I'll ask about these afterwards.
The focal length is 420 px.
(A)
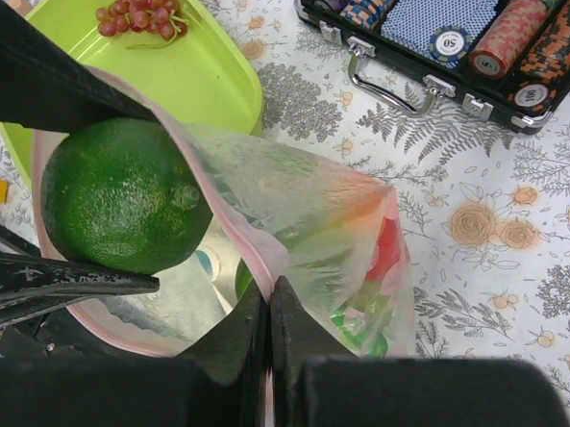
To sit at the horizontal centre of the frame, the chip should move left.
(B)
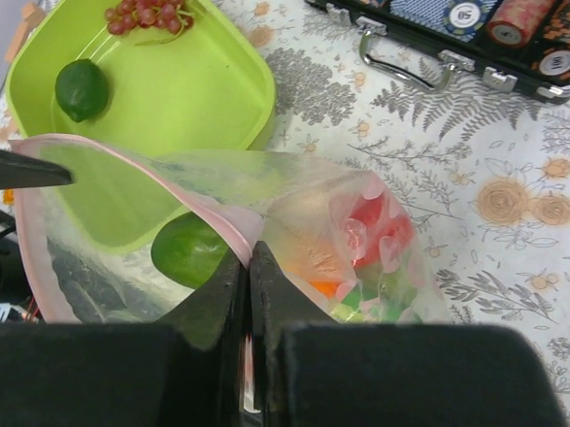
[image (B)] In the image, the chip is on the right.
